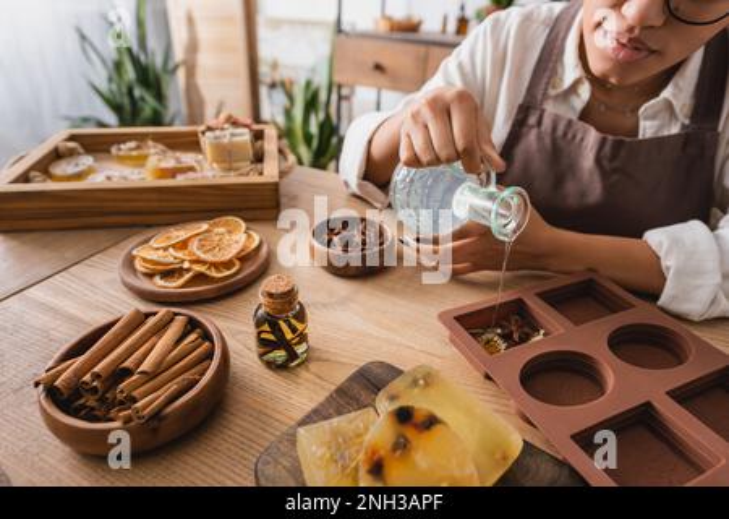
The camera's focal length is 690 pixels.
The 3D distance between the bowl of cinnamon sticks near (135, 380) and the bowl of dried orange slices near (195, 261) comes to 19.0 cm.
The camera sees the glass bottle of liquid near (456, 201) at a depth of 66.7 cm.
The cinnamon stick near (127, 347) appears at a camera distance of 52.4 cm.
